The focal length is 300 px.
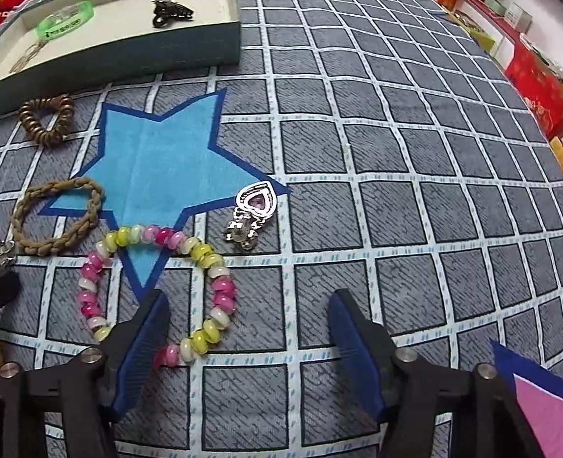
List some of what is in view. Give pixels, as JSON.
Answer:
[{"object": "bead bracelet", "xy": [158, 287]}]

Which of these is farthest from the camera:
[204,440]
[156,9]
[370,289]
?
[156,9]

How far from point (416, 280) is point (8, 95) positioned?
12.12 inches

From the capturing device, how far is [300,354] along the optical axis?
0.117 meters

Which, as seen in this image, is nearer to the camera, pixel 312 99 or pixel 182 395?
pixel 182 395

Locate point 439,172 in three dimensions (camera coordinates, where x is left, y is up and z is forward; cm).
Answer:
(-9.9, 3.4, 16.8)

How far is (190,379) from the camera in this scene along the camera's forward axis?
0.107 metres

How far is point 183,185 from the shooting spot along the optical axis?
14.6cm

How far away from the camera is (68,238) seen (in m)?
0.121

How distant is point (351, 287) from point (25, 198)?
0.593 ft

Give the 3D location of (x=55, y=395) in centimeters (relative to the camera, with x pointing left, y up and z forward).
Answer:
(6.0, -4.7, 5.6)

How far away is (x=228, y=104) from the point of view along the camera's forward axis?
17.1cm

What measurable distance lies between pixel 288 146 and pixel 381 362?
0.122 metres

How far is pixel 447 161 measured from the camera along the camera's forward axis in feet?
0.566

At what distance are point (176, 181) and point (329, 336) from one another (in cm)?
10.5

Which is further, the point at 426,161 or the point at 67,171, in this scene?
the point at 426,161

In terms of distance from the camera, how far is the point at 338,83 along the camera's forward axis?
193 millimetres

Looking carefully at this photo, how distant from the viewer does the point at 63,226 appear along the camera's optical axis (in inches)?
5.06
